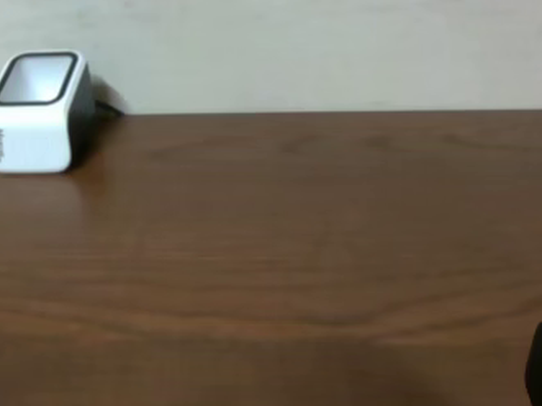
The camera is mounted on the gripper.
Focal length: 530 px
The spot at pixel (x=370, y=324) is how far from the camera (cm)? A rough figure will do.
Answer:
33
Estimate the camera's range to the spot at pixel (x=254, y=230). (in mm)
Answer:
416
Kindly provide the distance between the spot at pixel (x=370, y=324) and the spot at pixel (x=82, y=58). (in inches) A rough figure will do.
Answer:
15
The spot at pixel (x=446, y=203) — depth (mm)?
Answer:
439
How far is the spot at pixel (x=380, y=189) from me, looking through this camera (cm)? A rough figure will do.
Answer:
46
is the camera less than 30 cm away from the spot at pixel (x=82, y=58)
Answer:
No.
